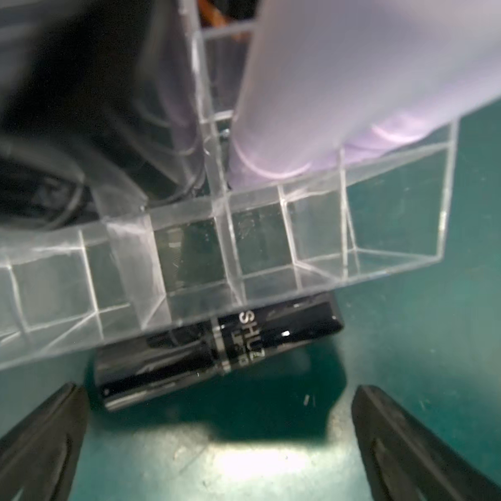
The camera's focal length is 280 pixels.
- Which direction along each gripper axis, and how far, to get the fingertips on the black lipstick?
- 0.2 cm left, 2.4 cm up, 0.0 cm back
